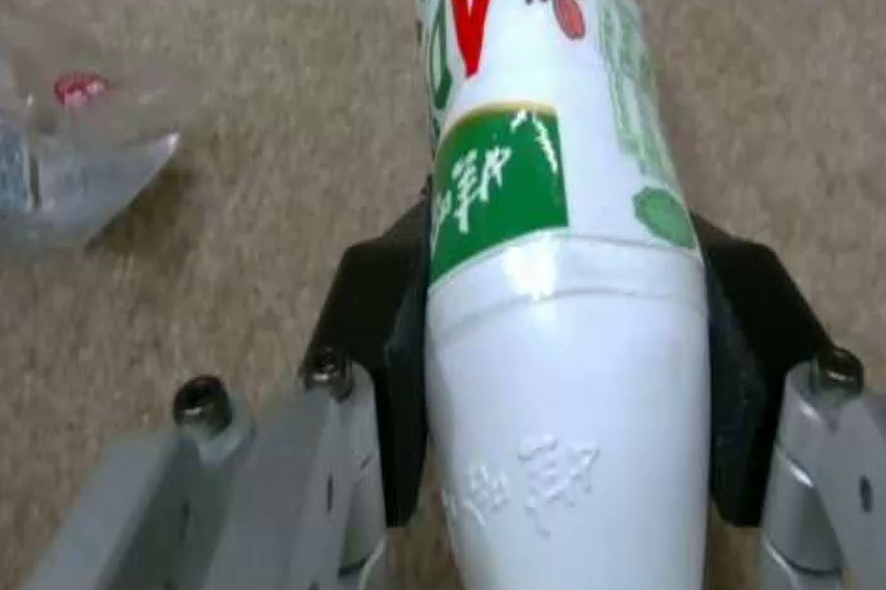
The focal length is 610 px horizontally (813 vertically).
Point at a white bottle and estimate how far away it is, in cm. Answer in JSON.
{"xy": [567, 298], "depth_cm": 9.0}
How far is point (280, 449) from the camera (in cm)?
7.2
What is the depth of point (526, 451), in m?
0.088
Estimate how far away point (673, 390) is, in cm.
9.1
